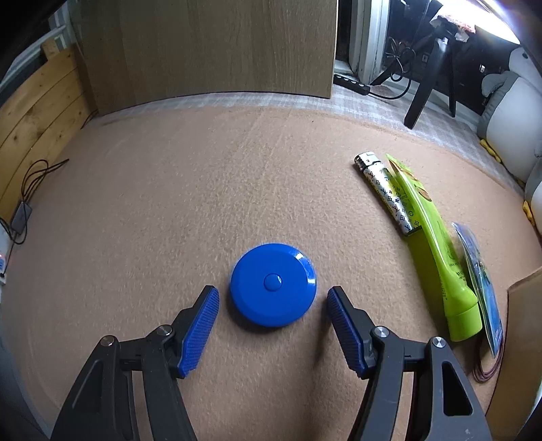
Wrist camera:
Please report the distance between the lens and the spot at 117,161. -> 20.9 centimetres
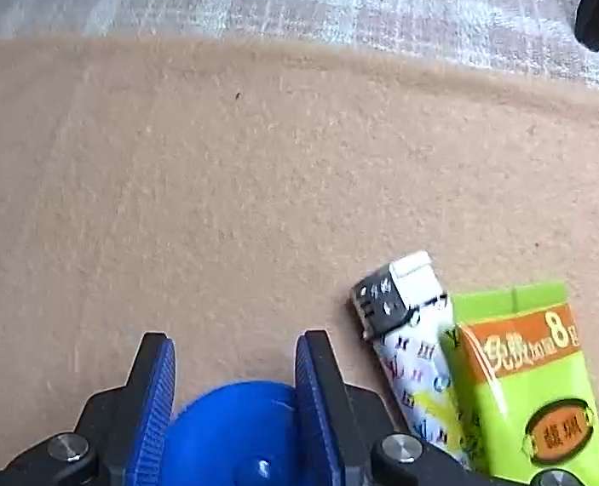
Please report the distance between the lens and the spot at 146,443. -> 9.0 centimetres
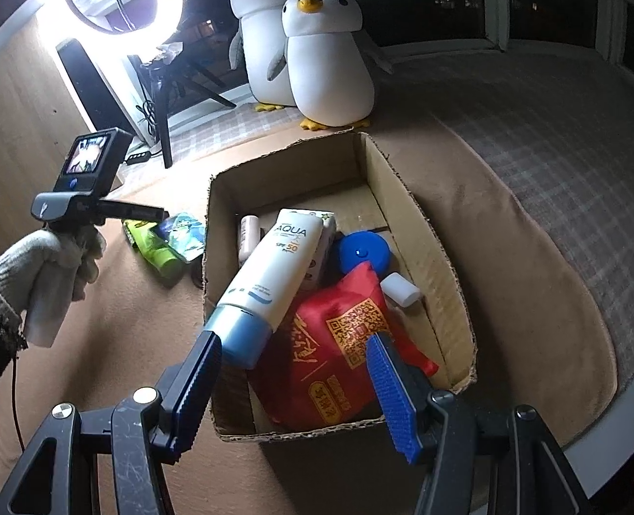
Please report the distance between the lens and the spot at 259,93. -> 46.4 centimetres
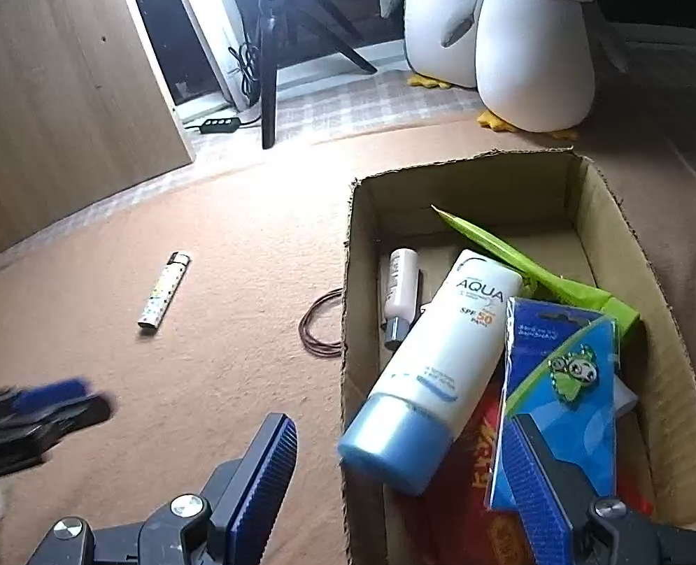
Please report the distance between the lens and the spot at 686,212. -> 27.5 centimetres
